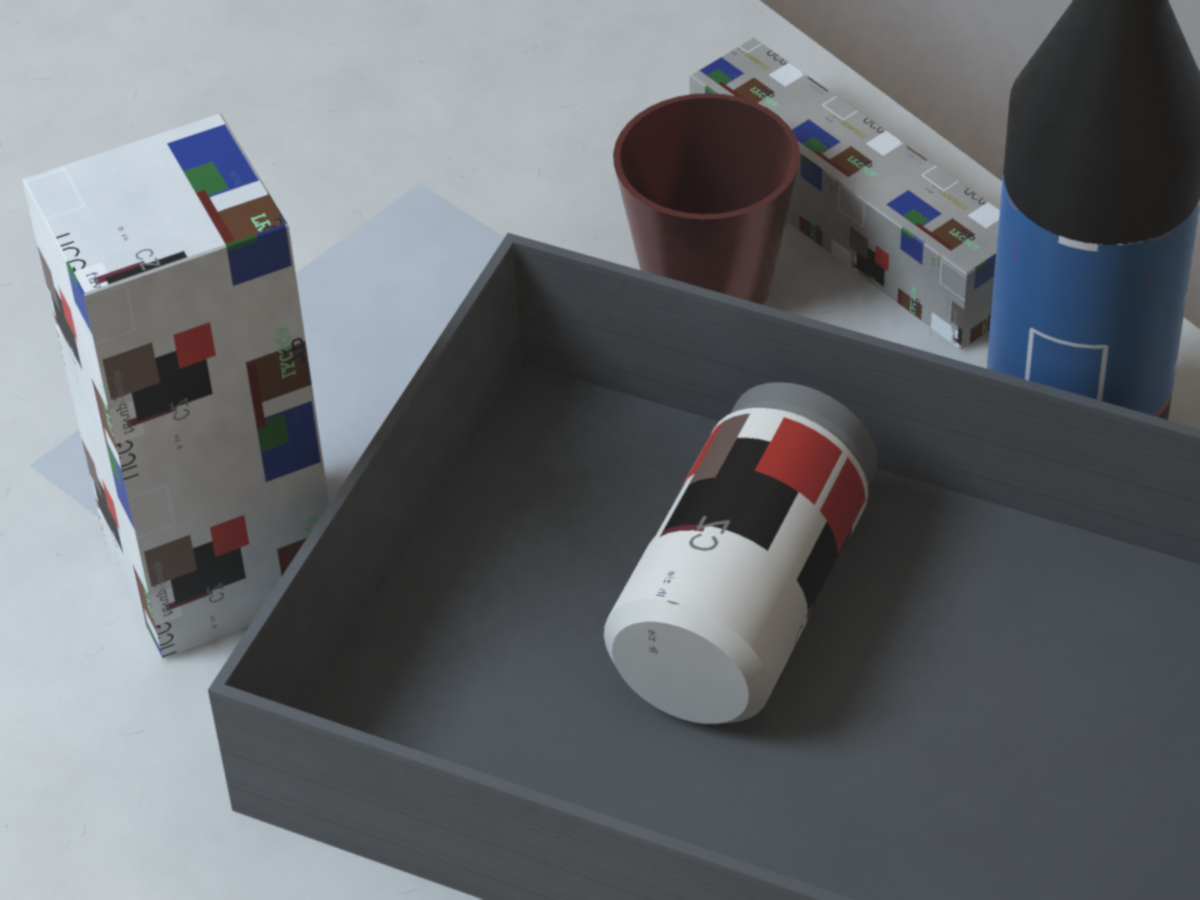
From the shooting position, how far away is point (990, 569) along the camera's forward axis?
1.265 meters

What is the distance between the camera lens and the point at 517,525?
128.9 centimetres

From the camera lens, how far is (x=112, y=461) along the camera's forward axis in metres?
1.183

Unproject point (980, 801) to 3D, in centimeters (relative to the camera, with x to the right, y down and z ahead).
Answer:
(14.4, 13.3, 118.8)

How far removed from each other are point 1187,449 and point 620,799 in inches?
10.20

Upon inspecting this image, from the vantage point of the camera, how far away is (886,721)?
3.985 ft

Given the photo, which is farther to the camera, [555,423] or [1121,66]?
[555,423]

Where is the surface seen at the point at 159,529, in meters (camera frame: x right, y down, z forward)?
(-0.168, 0.030, 1.198)

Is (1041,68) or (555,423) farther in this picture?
(555,423)

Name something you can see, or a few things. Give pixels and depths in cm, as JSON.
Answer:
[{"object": "cup", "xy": [708, 176], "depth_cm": 137.8}, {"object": "box", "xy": [184, 372], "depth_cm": 114.7}]

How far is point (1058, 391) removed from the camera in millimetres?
1231

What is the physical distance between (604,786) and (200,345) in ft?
0.753

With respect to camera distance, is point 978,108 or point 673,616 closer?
point 673,616

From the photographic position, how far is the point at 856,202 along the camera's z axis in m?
1.356

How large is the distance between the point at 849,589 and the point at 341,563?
205mm

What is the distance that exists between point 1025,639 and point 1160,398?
11.3 cm

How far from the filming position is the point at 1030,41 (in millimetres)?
1779

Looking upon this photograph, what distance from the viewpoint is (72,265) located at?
111.0 cm
